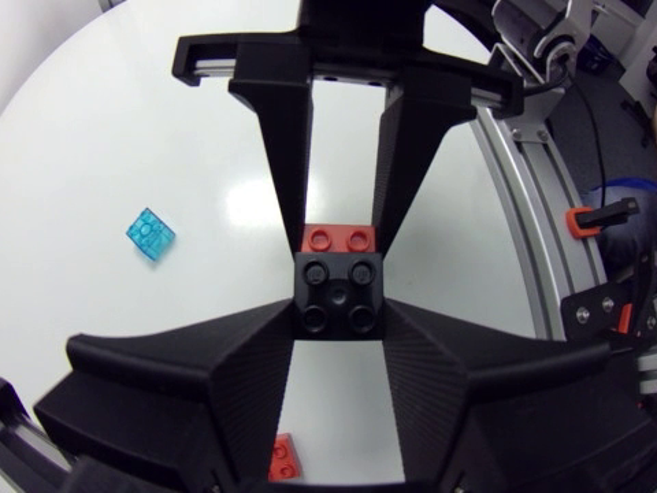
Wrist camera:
Compare the depth of the black brick at column 338, row 296 and pixel column 571, row 174; which is closer to the camera?
black brick at column 338, row 296
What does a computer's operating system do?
It manages the computer's hardware and lets other programs run on it.
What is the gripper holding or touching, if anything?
Black and red toy bricks
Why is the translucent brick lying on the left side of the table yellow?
It isn't yellow; the translucent brick on the left is blue.
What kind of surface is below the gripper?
It is a smooth, shiny white tabletop with a curved edge.
Find the distance between the black brick at column 338, row 296 and pixel column 415, row 299. Report lengths in inches. Digits only.
5.5
As seen in the photo, which lies farther from the camera: pixel column 307, row 103 or pixel column 266, row 288?
pixel column 266, row 288
